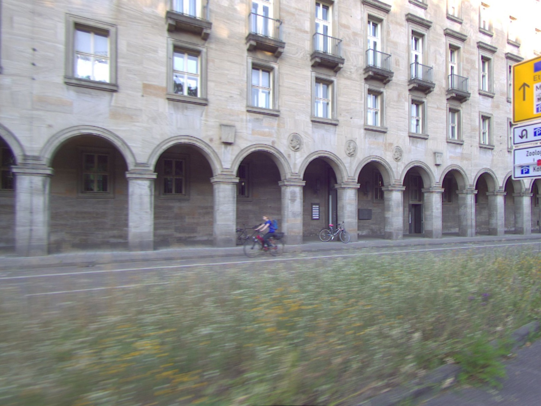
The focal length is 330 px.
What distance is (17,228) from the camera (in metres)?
15.5

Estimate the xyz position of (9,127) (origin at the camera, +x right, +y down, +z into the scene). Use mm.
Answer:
(-9235, -2583, 12517)

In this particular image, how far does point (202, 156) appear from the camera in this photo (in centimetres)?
1883

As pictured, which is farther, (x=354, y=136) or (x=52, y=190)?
(x=354, y=136)

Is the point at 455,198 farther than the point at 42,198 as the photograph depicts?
Yes

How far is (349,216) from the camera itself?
18789 mm

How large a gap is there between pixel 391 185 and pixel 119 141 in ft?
48.8

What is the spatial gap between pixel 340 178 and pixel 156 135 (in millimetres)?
9916

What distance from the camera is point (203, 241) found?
16.7 metres

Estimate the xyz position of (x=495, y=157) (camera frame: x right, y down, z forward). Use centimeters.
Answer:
(1744, -343, 2473)

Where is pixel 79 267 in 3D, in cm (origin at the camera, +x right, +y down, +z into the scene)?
(-593, 193, 1081)

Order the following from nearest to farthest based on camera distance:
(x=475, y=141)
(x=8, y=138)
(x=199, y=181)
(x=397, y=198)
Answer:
1. (x=8, y=138)
2. (x=199, y=181)
3. (x=397, y=198)
4. (x=475, y=141)

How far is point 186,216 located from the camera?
60.5ft

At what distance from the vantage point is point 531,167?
7936mm

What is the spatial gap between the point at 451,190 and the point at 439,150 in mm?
7548

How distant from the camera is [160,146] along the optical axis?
47.9ft

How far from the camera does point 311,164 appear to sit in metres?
21.8

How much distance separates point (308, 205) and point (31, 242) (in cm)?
1430

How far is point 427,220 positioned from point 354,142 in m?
7.76

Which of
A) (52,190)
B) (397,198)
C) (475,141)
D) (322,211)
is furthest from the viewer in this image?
(475,141)

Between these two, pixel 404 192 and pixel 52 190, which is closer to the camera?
pixel 52 190

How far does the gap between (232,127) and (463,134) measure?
17372 millimetres

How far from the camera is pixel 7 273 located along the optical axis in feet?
32.1
